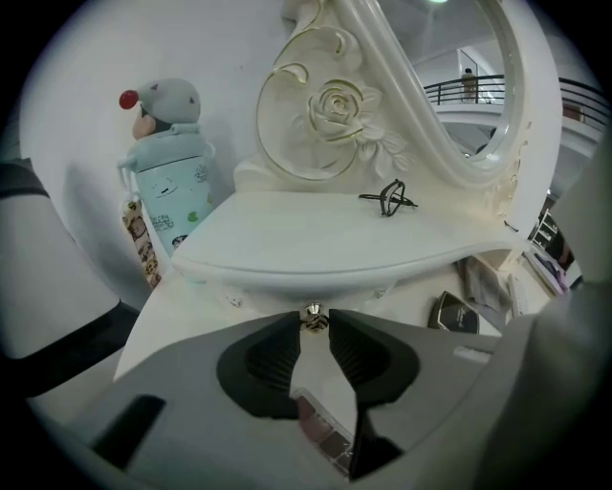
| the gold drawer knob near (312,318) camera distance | 10.1 cm. |
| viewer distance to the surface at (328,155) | 15.1 cm. |
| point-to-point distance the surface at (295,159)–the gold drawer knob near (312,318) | 16.2 cm. |
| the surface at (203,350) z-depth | 5.2 cm. |
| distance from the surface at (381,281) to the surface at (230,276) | 8.4 cm. |
